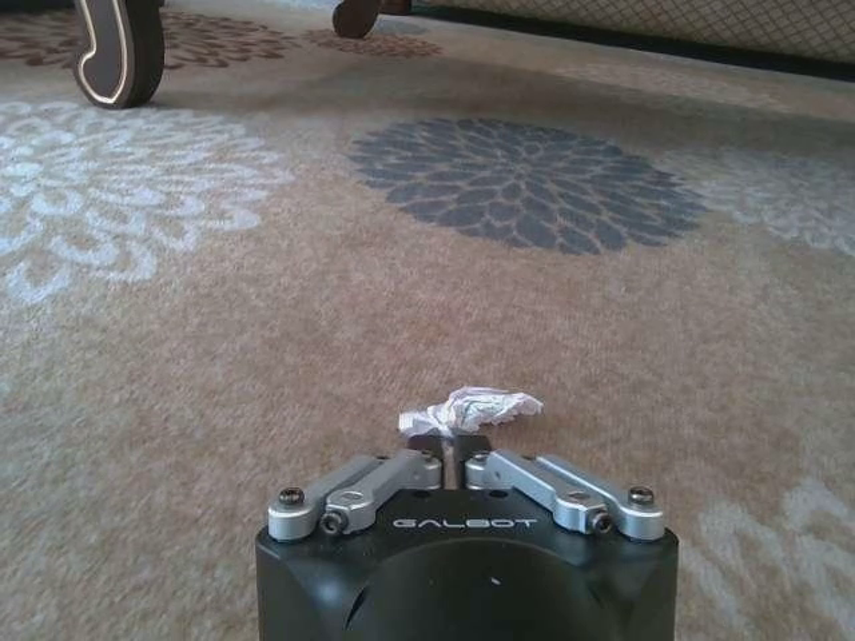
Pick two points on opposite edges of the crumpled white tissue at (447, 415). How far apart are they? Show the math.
Actual size: about 6.7 cm
Edges: (398, 429), (524, 394)
Size in pixels = sqrt((524 - 398)^2 + (429 - 394)^2) = 131 px
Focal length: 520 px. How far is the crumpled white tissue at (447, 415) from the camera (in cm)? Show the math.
Distance from the camera = focal length * actual size / size in pixels = 520 * 6.7 / 131 = 26.6 cm
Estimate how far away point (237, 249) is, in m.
0.383
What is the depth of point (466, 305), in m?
0.353
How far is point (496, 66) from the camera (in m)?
1.028
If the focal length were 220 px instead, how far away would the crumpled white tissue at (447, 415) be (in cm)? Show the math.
Distance from the camera = focal length * actual size / size in pixels = 220 * 6.7 / 131 = 11.3 cm
